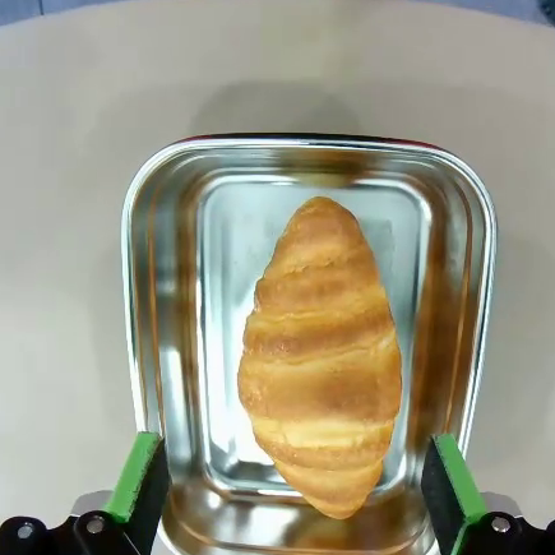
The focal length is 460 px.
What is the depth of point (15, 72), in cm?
18.5
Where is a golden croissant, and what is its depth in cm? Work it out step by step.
Location: (320, 355)
Opposite edges: (242, 346), (399, 367)
Size in pixels = √((399 − 242)² + (367 − 346)²) = 158 px
Real size ≈ 6.2 cm
Distance = focal length × real size ÷ size in pixels = 460 × 6.2 ÷ 158 = 18.1 cm
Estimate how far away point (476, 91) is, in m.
0.179
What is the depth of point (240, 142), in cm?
14.0
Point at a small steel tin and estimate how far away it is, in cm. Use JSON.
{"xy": [142, 305], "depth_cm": 16.7}
